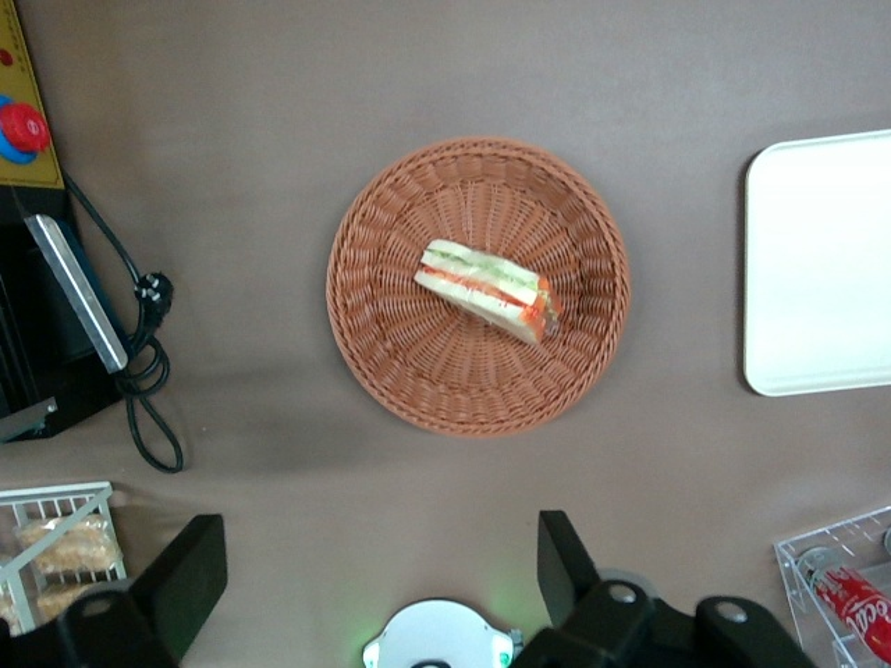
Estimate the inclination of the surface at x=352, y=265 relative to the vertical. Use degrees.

31°

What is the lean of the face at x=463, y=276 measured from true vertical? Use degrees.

40°

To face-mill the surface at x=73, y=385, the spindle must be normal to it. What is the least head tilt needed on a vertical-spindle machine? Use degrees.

89°

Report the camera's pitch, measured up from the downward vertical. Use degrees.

13°

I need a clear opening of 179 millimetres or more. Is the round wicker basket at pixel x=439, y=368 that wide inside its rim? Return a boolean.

true

